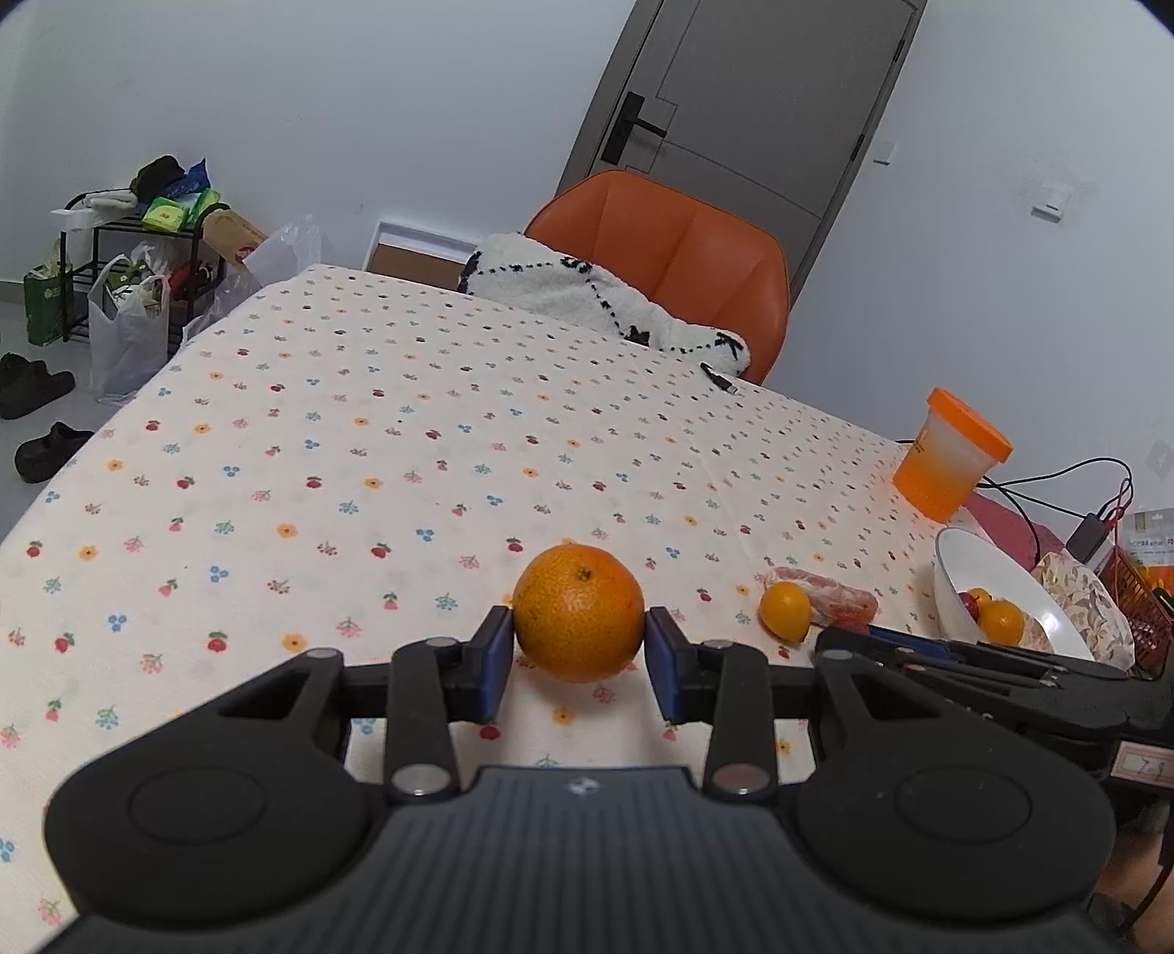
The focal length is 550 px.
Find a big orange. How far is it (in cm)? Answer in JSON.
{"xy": [577, 601], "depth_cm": 14.4}
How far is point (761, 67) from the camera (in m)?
1.24
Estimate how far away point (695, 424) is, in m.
0.40
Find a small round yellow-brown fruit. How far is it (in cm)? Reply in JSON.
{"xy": [784, 607], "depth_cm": 22.9}
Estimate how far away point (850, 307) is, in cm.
145.2
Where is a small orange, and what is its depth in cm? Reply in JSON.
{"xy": [1000, 621], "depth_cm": 26.5}
